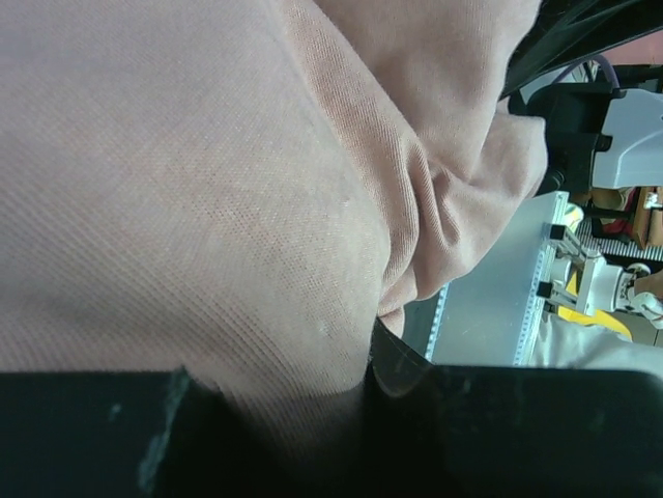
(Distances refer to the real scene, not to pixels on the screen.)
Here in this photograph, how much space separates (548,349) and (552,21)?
42.90 inches

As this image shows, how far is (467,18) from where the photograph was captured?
0.12m

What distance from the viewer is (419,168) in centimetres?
13.6

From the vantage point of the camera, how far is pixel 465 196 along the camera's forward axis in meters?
0.15

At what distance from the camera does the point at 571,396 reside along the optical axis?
0.03 meters

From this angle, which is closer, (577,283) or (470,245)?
(470,245)

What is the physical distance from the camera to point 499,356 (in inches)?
26.84

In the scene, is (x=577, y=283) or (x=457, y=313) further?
(x=577, y=283)

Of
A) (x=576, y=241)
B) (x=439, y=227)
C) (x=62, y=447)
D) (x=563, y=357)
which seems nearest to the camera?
(x=62, y=447)

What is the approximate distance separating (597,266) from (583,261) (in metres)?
0.05

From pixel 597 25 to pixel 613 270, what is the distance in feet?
3.18

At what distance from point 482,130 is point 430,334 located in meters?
0.37

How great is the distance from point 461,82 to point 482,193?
43mm

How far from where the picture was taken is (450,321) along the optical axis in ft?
1.68

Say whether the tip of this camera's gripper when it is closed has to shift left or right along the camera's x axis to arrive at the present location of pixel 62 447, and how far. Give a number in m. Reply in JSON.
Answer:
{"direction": "left", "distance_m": 0.017}

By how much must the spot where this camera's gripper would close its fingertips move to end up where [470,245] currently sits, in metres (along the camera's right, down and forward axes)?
(0.058, -0.020, 0.010)

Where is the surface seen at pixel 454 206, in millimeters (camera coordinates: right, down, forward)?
(44, -16, 146)

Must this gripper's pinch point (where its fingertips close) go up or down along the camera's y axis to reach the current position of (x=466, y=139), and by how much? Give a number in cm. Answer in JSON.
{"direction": "up", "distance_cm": 5.6}

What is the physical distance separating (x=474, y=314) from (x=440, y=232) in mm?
461

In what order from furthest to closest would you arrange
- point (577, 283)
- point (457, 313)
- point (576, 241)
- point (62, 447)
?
point (577, 283), point (576, 241), point (457, 313), point (62, 447)

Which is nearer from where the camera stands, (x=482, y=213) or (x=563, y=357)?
(x=482, y=213)

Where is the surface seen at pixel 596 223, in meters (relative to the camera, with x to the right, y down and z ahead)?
(1.706, -0.178, 2.606)

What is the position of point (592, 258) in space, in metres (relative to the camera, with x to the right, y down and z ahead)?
(0.604, 0.018, 0.938)

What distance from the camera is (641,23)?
0.478 ft

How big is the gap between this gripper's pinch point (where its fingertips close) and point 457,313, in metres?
0.41

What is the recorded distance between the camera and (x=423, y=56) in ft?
0.42

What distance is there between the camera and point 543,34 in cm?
13.4
